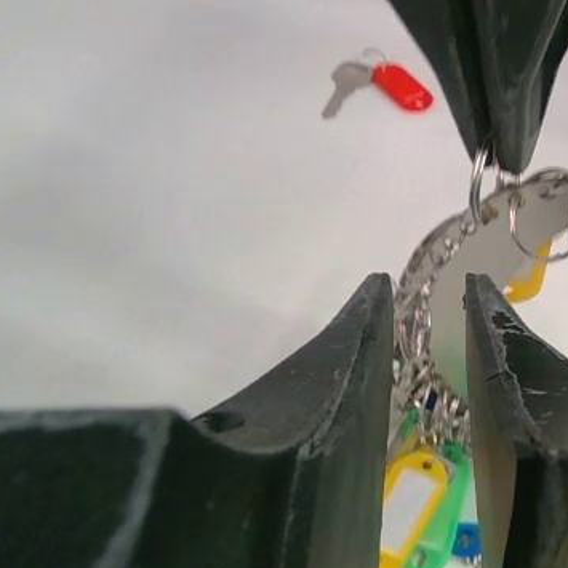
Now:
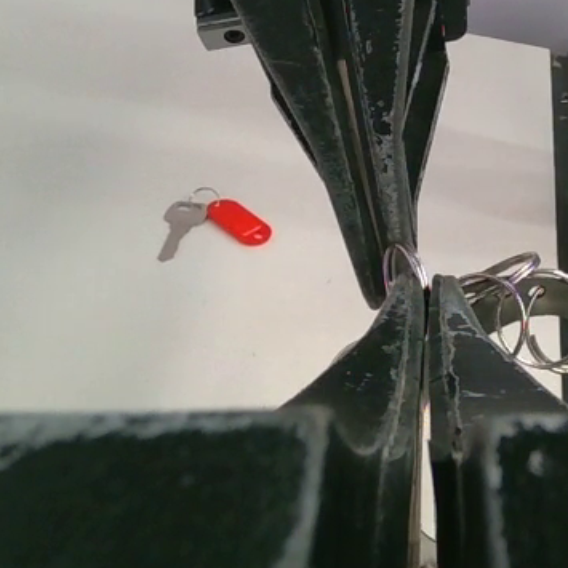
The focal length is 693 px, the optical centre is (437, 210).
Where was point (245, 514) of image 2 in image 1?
on the gripper
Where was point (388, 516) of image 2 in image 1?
on the gripper
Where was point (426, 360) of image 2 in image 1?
on the gripper
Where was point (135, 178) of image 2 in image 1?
[308, 37]
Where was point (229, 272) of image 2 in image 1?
[387, 136]
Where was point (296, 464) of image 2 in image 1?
on the gripper
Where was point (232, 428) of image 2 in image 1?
on the gripper
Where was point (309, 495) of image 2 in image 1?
on the gripper
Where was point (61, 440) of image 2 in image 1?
on the gripper
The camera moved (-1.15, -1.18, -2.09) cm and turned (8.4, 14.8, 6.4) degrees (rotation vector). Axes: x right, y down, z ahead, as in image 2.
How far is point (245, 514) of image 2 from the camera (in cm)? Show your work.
In image 1: it moves with the camera, so can't triangulate
Depth ≈ 3.1 cm
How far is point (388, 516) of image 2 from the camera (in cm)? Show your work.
In image 1: it moves with the camera, so can't triangulate
Depth ≈ 5.0 cm
